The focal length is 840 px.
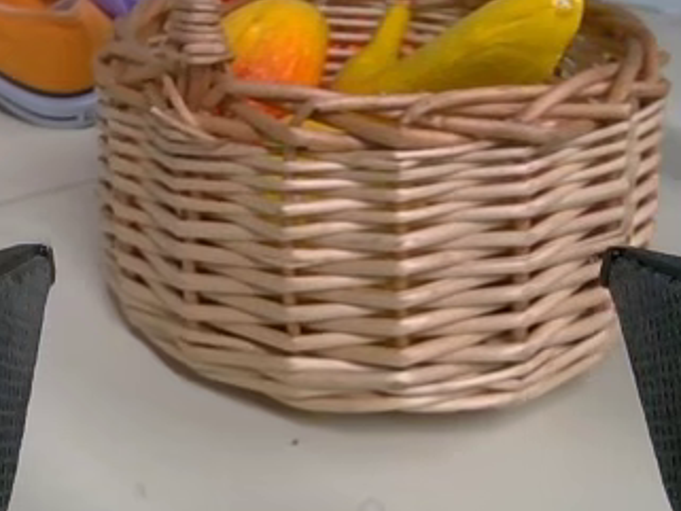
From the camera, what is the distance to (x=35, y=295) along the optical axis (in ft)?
0.307

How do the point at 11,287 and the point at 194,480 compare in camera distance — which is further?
the point at 194,480

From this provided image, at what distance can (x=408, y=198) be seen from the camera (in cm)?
22.2

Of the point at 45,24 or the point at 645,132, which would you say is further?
the point at 45,24

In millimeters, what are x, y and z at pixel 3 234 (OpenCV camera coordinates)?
(-142, -9, 341)

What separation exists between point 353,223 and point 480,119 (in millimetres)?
43

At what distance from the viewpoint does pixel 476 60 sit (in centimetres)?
29.7

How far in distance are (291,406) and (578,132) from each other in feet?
0.390

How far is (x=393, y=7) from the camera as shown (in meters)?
0.370

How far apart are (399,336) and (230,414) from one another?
0.062m

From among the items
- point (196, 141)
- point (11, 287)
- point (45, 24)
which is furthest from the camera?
point (45, 24)

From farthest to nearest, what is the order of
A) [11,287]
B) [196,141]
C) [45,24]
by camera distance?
[45,24] > [196,141] > [11,287]

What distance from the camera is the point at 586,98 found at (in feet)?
0.782

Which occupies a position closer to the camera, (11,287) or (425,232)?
(11,287)

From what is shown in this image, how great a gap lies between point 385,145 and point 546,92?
47 millimetres

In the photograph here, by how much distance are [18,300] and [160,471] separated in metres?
0.162

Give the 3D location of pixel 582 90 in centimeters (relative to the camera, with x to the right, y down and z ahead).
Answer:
(6.6, -4.6, 23.7)

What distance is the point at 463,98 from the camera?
21.8cm

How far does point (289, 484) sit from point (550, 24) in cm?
17.2

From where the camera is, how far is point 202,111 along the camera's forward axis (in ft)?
0.737

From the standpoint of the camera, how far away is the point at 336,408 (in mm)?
253

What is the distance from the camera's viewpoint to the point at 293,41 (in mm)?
315

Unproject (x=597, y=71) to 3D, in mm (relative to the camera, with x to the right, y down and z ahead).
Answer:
(71, -52, 239)
